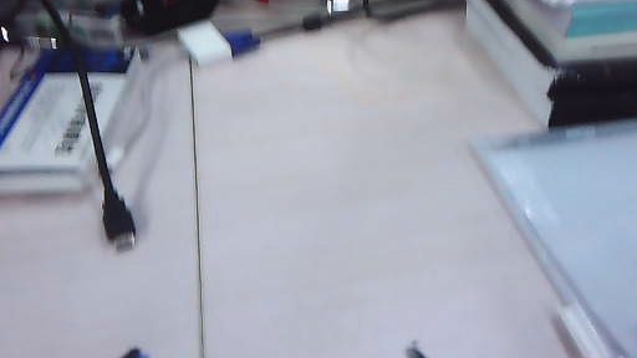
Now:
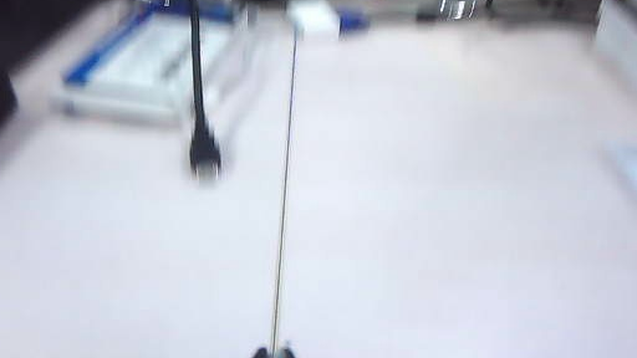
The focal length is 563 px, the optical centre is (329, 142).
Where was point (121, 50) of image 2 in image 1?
[19, 121]
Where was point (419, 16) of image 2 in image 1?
[306, 27]
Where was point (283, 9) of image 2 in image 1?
[174, 38]
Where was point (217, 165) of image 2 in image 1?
[132, 234]
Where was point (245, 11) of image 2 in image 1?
[136, 51]
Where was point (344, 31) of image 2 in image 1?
[236, 53]
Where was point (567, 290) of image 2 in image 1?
[441, 292]
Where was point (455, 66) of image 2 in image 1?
[342, 75]
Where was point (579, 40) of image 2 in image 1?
[451, 28]
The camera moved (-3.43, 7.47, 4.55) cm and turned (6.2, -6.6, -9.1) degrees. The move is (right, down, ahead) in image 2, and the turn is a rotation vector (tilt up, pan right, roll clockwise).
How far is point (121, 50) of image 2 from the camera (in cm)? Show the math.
Same point in image 1: (19, 121)
Lens distortion: small
Corrected for the turn = (19, 121) rotated by (-6.2, 6.6, 9.1) degrees = (101, 140)
Disparity in y = 140 - 50 = 90 px
Pixels from centre = 140 - 142 = -2 px
Depth = (focal length * move down - pixels from centre * move ahead) / disparity = (563 * 7.47 - (-2) * 4.55) / 90 = (4205.61 - (-9.1)) / 90 = 4214.71 / 90 = 46.8 cm
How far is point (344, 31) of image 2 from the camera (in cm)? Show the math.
Same point in image 1: (236, 53)
Lens distortion: small
Corrected for the turn = (236, 53) rotated by (-6.2, 6.6, 9.1) degrees = (312, 107)
Disparity in y = 107 - 31 = 76 px
Pixels from centre = 107 - 142 = -35 px
Depth = (focal length * move down - pixels from centre * move ahead) / disparity = (563 * 7.47 - (-35) * 4.55) / 76 = (4205.61 - (-159.25)) / 76 = 4364.86 / 76 = 57.4 cm
